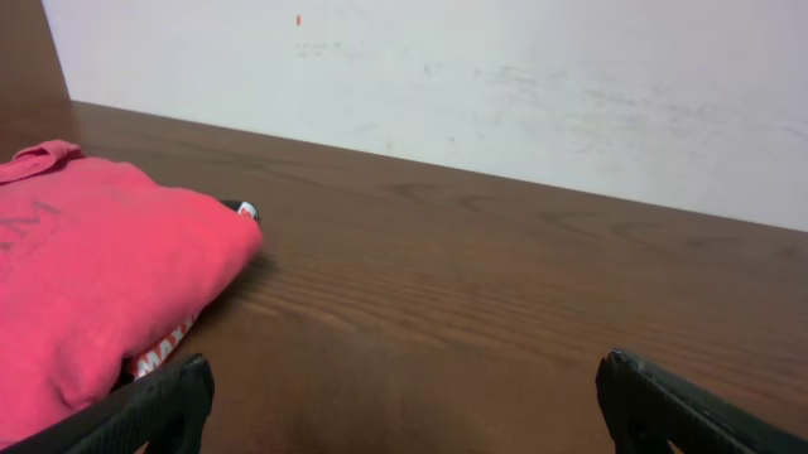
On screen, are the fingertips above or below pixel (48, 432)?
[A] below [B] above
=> B
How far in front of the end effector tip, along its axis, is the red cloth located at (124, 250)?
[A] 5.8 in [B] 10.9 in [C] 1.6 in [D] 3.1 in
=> A
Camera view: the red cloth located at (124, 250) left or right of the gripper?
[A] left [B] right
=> A
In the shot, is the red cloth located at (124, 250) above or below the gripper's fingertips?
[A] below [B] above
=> B
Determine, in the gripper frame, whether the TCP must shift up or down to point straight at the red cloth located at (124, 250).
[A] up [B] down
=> B
